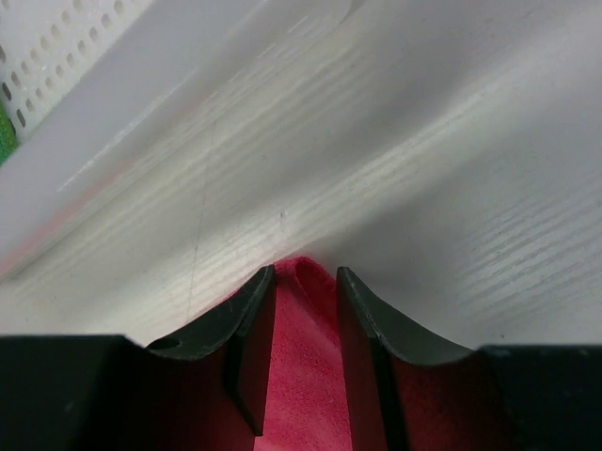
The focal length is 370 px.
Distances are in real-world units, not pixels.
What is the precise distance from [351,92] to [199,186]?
79 mm

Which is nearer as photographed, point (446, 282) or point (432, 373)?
point (432, 373)

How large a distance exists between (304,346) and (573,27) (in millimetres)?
148

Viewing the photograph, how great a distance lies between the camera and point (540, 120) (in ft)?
0.393

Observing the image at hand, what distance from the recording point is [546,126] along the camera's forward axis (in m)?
0.120

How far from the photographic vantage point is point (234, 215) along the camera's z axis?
166mm

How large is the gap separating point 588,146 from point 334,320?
0.358 ft

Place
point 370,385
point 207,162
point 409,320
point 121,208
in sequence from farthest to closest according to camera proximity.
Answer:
point 121,208
point 207,162
point 409,320
point 370,385

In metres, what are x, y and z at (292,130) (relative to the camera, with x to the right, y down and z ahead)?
(-0.007, -0.041, 0.150)

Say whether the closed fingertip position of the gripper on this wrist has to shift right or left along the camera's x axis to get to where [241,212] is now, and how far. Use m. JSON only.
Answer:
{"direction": "left", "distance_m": 0.029}

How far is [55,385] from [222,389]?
3.4cm

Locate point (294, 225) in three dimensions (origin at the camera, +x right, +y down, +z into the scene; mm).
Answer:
(-6, -3, 157)

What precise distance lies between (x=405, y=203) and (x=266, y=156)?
6.0 cm

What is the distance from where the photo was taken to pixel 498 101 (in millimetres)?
123

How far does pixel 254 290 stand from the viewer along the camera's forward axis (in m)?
0.114

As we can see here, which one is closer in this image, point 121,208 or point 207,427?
point 207,427

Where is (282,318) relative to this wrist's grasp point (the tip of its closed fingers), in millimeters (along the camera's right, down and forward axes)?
(-10, 20, 11)

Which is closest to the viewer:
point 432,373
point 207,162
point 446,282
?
point 432,373

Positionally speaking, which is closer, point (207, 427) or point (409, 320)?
point (207, 427)

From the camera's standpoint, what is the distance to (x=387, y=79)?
0.438ft

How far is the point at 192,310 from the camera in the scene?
18.5cm

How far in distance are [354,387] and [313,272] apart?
0.065 m

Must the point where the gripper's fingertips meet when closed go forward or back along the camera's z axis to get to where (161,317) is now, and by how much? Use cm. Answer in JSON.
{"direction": "forward", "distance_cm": 4.4}

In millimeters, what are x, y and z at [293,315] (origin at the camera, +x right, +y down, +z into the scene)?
(-7, 36, 159)

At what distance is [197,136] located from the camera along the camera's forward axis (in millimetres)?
165

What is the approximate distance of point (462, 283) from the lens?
13.8cm

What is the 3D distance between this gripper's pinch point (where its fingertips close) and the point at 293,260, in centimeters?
1.1
